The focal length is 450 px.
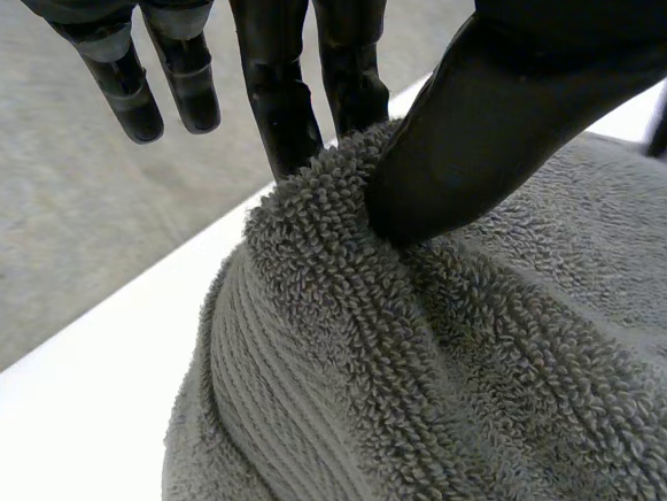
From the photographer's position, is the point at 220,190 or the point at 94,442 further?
the point at 220,190

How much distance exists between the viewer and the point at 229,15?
27.04 inches

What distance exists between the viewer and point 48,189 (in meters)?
0.579

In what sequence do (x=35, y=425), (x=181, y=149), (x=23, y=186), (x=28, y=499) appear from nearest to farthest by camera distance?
(x=28, y=499) < (x=35, y=425) < (x=23, y=186) < (x=181, y=149)

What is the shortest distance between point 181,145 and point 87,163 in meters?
0.131

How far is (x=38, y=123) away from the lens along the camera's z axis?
0.563m

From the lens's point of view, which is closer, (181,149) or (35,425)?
(35,425)

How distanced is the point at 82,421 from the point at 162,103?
45.0 cm

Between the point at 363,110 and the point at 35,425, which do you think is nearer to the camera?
the point at 363,110

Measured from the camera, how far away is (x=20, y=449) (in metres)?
0.374

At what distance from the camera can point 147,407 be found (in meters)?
0.342

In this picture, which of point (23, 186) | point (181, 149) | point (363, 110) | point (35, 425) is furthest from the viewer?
point (181, 149)

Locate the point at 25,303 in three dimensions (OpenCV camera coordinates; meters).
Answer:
(-0.399, 0.069, 0.579)

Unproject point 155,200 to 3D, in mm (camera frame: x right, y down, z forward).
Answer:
(-261, -73, 661)

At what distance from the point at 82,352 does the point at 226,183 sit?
33.1 cm

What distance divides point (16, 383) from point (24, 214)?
207 millimetres

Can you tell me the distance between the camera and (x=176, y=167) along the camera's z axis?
672mm

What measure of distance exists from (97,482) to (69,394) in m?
0.167

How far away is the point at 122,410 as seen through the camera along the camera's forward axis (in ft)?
1.161

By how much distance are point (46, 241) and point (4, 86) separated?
191 millimetres

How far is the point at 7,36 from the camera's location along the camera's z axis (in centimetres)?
53.4

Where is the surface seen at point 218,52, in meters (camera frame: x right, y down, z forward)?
(-0.175, -0.301, 0.687)

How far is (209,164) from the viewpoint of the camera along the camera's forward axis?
701 mm
